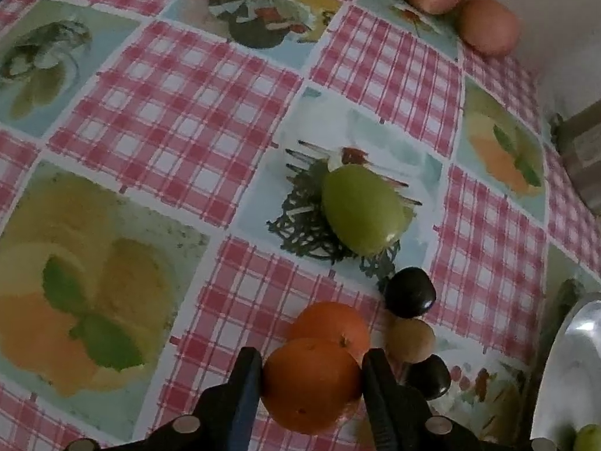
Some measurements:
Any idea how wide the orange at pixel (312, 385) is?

3.0 centimeters

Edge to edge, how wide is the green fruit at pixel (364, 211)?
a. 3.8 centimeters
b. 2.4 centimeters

a

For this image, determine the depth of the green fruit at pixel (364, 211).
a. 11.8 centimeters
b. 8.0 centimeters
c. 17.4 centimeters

c

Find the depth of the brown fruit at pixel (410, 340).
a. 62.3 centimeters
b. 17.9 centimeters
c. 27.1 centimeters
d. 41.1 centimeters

b

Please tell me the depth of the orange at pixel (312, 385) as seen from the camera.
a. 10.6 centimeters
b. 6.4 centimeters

a

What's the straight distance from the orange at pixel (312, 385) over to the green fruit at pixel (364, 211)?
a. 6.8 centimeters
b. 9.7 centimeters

b

